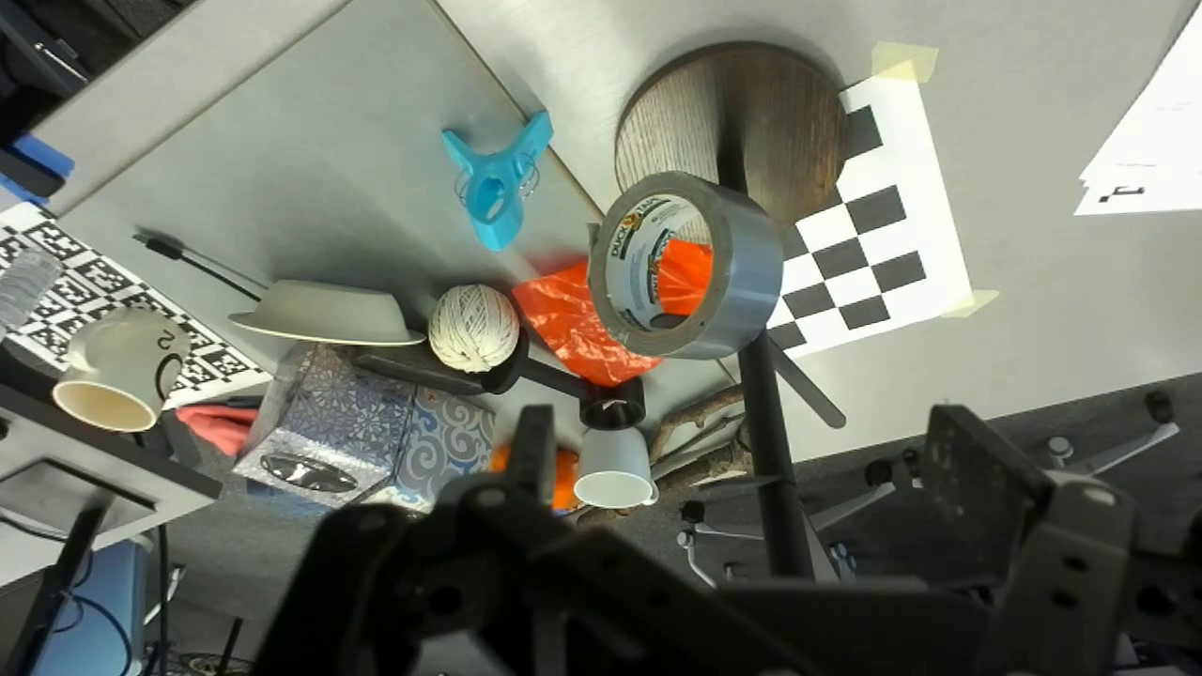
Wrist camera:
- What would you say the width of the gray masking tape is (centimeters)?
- approximately 11.3cm
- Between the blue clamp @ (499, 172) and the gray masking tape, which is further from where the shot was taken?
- the blue clamp
